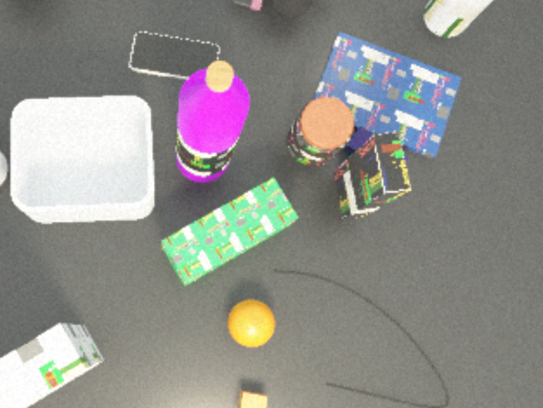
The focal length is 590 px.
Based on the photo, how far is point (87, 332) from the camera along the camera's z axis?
85.0 cm

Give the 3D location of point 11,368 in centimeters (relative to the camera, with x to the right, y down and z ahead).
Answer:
(-30.1, 19.1, 63.7)

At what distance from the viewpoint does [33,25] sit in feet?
3.117

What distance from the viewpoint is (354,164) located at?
0.888 meters

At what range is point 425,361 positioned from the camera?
94.5cm

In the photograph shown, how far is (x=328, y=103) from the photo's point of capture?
0.904 m

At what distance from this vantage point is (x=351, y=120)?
90.4 centimetres

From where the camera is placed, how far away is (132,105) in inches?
34.59

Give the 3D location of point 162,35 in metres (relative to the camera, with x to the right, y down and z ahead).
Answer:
(-0.185, -0.282, 0.977)

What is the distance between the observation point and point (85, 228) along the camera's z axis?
35.18 inches

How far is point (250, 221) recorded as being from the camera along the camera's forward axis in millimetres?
867
